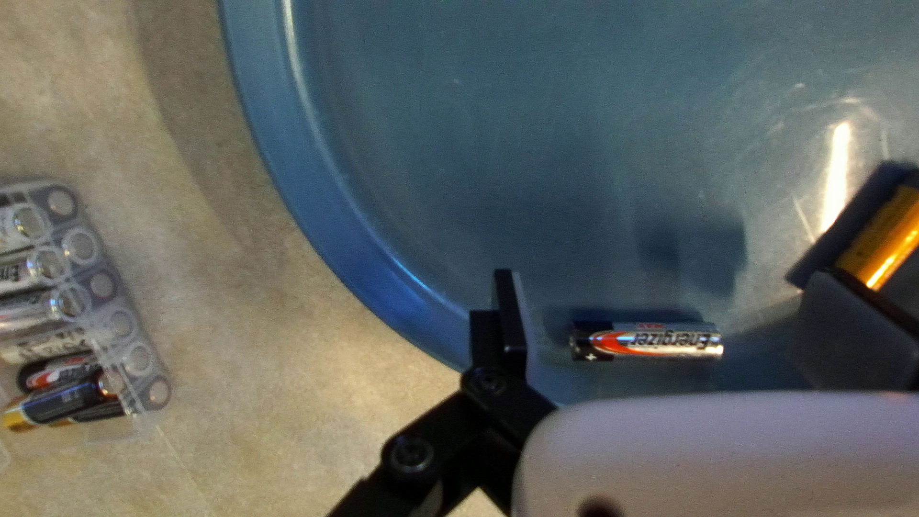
Operator: A curtain drawn sideways across the camera's view hides the silver-and-orange battery at (604, 342) sooner than the silver battery at (33, 268). Was it drawn from the left or right? Return JSON.
Robot: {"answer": "right"}
Operator: Switching this landscape shot to portrait by rotating it 90 degrees to the left, is the silver battery at (33, 268) above or below the silver-and-orange battery at (604, 342)? Return JSON.
Robot: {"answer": "below"}
